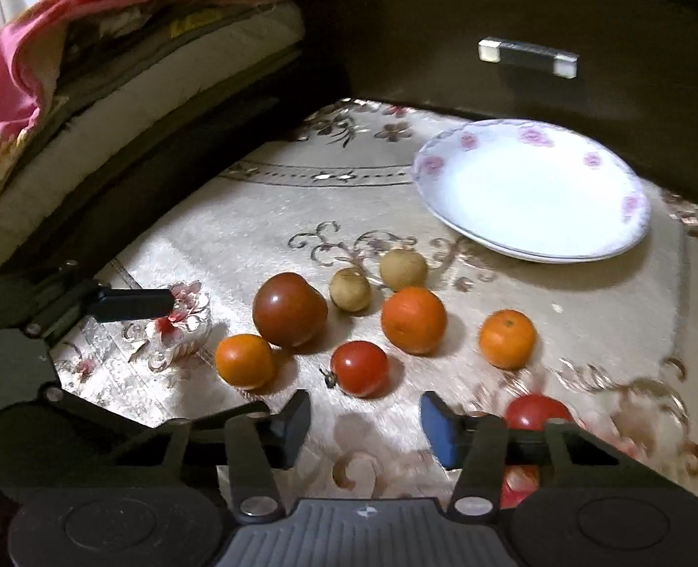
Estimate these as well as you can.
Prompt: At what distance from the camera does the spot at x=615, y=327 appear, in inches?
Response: The camera depth at the spot at x=615, y=327 is 7.0 inches.

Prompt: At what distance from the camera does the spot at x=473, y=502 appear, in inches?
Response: The camera depth at the spot at x=473, y=502 is 2.1 inches.

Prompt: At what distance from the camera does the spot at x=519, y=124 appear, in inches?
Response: The camera depth at the spot at x=519, y=124 is 11.3 inches.

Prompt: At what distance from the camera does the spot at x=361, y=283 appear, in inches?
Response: The camera depth at the spot at x=361, y=283 is 8.4 inches.

